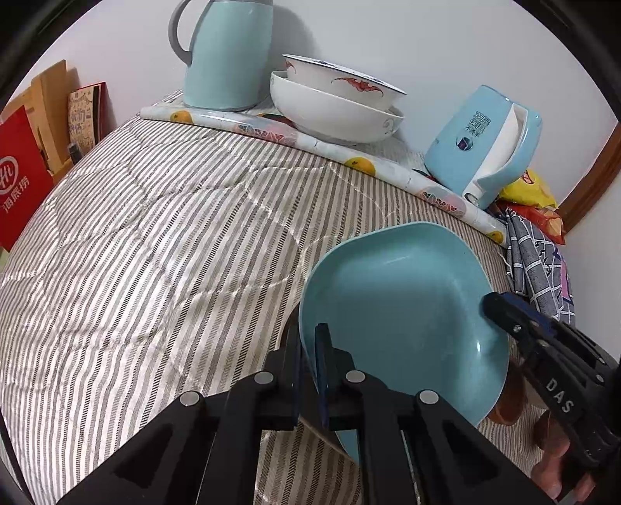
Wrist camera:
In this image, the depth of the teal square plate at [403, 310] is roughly 15.1 centimetres.
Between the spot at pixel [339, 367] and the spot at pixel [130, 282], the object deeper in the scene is the spot at pixel [130, 282].
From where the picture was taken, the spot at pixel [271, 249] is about 18.6 centimetres away.
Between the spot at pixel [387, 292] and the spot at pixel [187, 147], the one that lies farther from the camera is the spot at pixel [187, 147].
